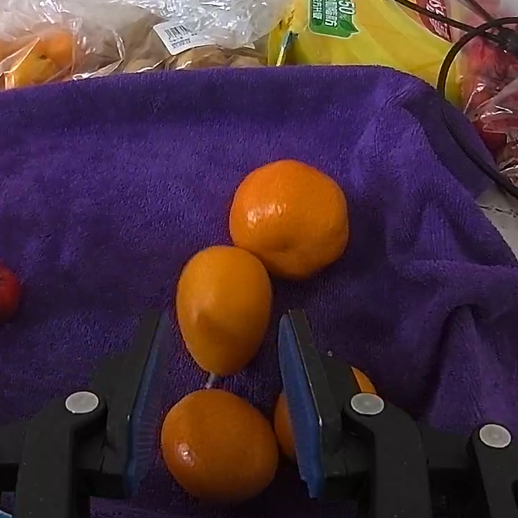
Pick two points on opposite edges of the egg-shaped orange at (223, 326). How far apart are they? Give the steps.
Actual size ≈ 4.3 cm
Opposite edges: (223, 246), (223, 375)
Size in the image = 375 - 246 = 129 px
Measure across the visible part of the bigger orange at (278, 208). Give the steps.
Actual size ≈ 4.4 cm
Opposite edges: (242, 181), (341, 255)
Size in the image = sqrt((341 - 242)^2 + (255 - 181)^2) = 124 px
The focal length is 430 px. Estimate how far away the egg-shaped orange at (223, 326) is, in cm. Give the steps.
Distance = focal length * actual size / size in the image = 430 * 4.3 / 129 = 14.3 cm
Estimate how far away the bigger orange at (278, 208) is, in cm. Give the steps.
Distance = focal length * actual size / size in the image = 430 * 4.4 / 124 = 15.3 cm
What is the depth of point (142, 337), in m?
0.102
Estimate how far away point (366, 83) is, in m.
0.201
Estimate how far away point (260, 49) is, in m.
0.227
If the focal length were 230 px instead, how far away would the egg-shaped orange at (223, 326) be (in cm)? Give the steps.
Distance = focal length * actual size / size in the image = 230 * 4.3 / 129 = 7.7 cm
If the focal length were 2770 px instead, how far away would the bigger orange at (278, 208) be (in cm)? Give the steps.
Distance = focal length * actual size / size in the image = 2770 * 4.4 / 124 = 98.3 cm
